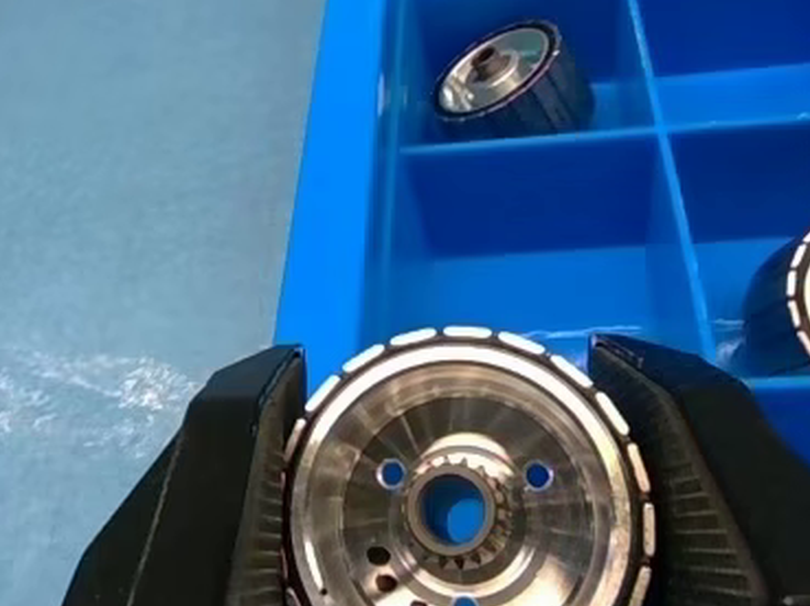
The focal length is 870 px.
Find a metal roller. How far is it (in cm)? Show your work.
Location: (405, 512)
Edge pixels: (288, 525), (653, 525)
Span in the image = 653 - 288 = 365 px
Actual span ≈ 3.5 cm
Distance from the camera = focal length * actual span / span in the image = 870 * 3.5 / 365 = 8.3 cm
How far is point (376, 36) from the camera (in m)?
0.173
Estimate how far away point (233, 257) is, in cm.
23.8
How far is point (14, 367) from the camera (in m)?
0.226
